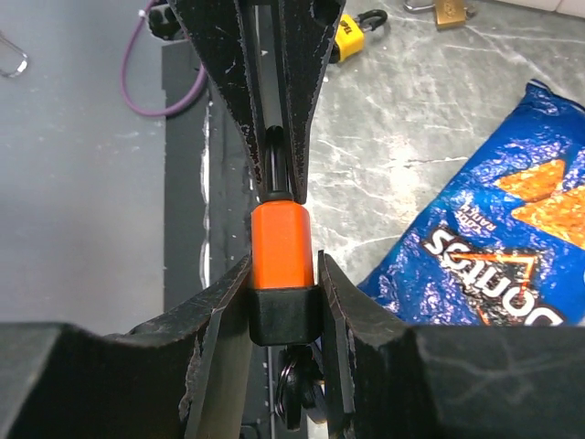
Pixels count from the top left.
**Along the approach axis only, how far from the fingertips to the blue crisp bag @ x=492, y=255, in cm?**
10.5

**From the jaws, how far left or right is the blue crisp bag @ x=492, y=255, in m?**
0.183 to the right

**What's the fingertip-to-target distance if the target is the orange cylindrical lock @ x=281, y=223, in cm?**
4.2

